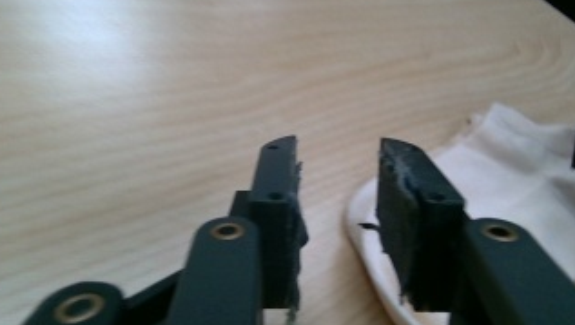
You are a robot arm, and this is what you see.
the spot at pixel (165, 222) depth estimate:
13.3 centimetres
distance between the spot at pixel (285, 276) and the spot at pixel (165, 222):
6.5 centimetres
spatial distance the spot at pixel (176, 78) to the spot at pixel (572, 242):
20.1 centimetres
